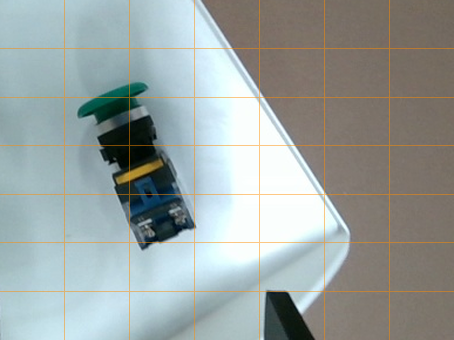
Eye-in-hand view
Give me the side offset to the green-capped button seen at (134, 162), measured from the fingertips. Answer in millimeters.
left by 4 millimetres
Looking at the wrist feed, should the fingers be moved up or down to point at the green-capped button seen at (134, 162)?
up
